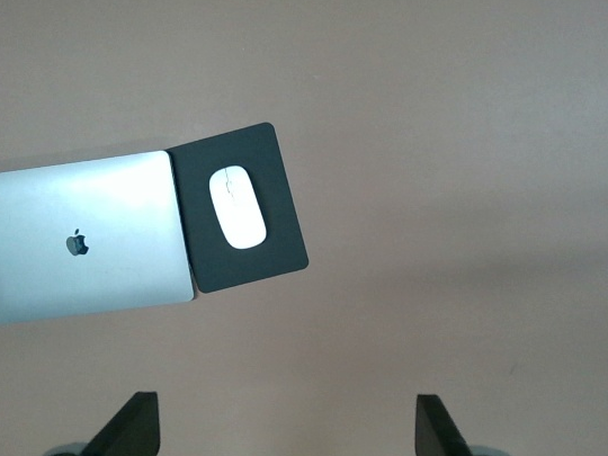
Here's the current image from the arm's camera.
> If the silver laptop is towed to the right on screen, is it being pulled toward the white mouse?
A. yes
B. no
A. yes
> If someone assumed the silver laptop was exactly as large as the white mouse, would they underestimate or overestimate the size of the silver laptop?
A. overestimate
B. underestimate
B. underestimate
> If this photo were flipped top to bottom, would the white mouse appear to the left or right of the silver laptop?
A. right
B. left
A. right
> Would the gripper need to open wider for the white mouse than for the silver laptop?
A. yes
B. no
B. no
